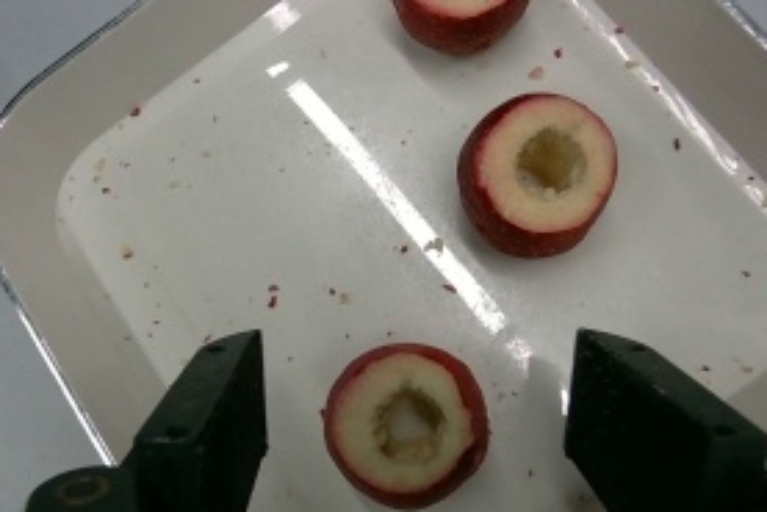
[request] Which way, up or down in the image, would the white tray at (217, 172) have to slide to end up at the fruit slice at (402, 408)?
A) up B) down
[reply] B
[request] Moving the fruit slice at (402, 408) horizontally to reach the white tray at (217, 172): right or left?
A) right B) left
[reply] B
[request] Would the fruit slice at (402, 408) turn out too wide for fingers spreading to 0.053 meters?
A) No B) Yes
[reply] A
